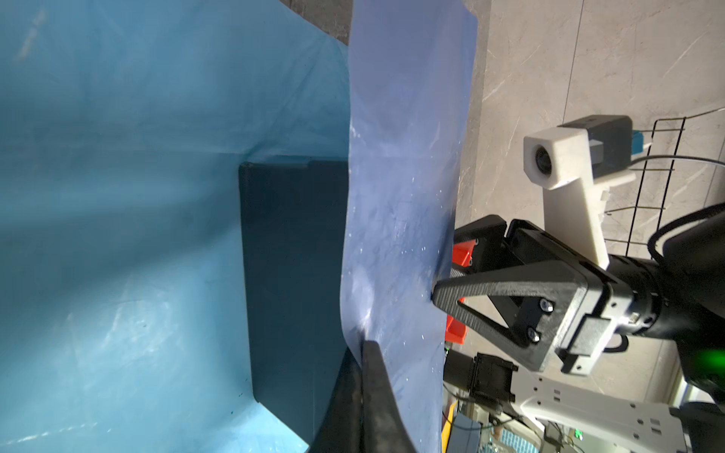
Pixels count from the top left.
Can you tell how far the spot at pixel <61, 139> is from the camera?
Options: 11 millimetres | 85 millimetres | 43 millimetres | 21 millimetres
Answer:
85 millimetres
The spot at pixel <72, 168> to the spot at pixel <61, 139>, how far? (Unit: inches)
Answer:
0.4 inches
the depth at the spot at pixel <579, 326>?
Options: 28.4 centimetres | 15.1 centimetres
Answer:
15.1 centimetres
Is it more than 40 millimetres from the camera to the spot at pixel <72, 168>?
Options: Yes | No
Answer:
Yes
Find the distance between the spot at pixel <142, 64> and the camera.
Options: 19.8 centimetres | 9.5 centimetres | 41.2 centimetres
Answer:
9.5 centimetres
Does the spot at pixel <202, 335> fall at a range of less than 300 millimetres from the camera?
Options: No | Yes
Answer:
Yes
